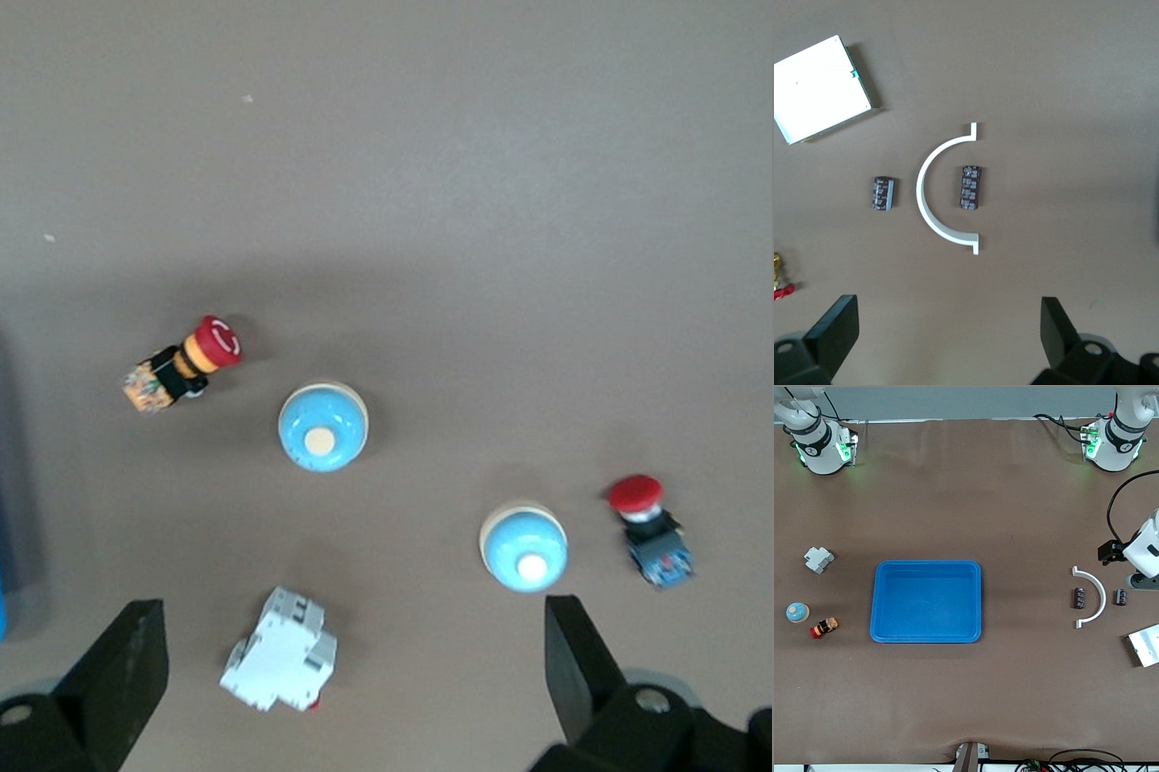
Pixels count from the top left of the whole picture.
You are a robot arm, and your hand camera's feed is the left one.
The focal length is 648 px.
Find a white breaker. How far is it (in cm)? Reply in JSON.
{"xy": [281, 652], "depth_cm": 47.5}
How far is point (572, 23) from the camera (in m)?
0.412
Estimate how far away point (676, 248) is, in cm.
44.3
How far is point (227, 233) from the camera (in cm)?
44.3
